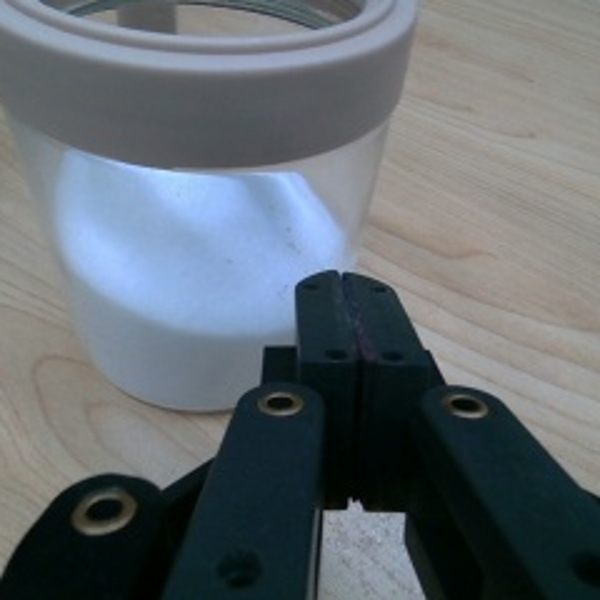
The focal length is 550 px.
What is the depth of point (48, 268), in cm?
17.0
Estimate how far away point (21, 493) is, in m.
0.123
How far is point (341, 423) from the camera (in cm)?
8.0
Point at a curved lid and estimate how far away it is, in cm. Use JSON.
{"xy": [153, 98], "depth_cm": 7.5}
